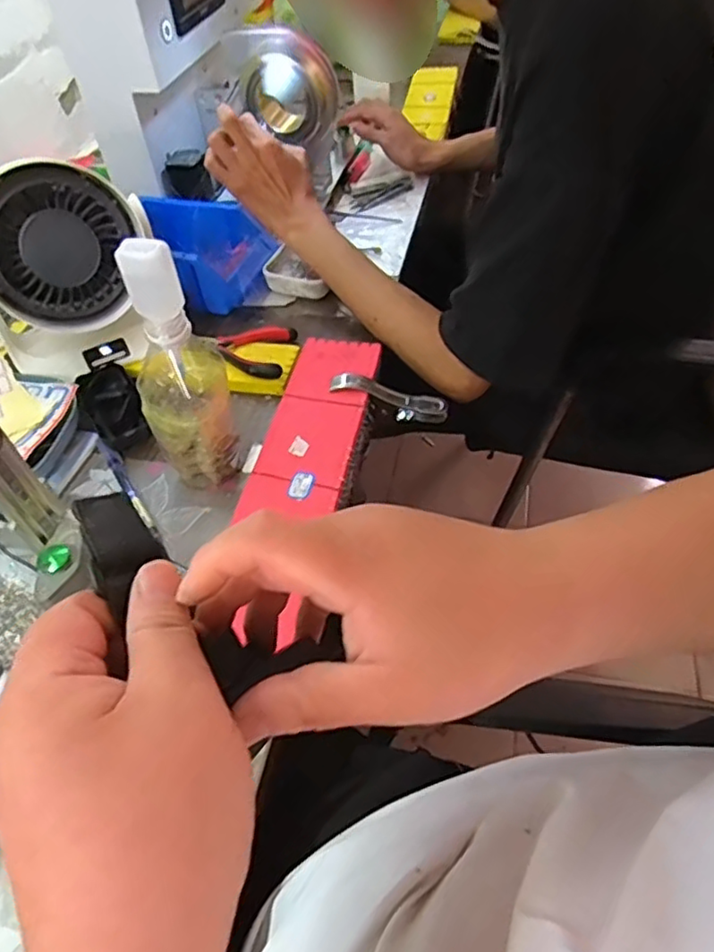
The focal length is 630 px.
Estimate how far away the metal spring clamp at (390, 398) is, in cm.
61.1
